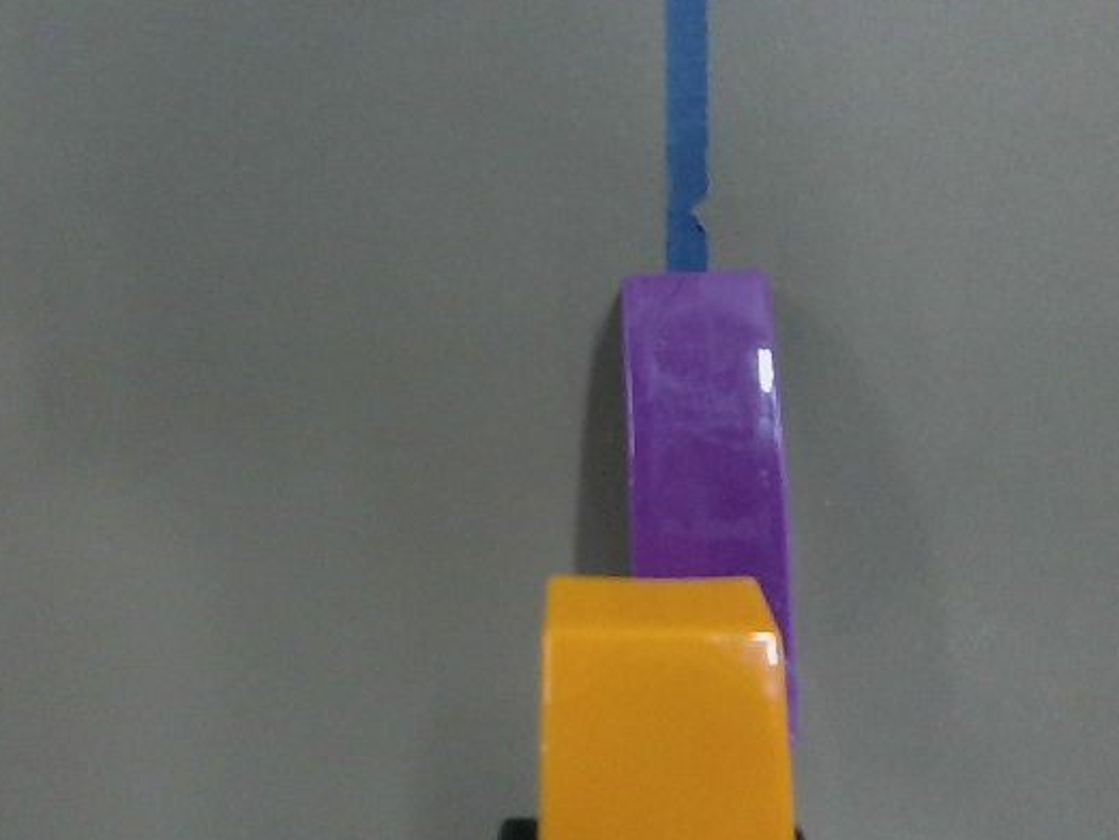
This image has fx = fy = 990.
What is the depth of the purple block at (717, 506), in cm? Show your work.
Physical size ≈ 3.0 cm
Opposite edges: (631, 511), (786, 503)
Size in the image = √((786 − 631)² + (511 − 503)²) = 155 px
Depth = focal length × physical size / size in the image = 990 × 3.0 / 155 = 19.2 cm
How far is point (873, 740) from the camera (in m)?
0.226
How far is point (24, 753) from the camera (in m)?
0.238
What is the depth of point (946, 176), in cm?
22.8
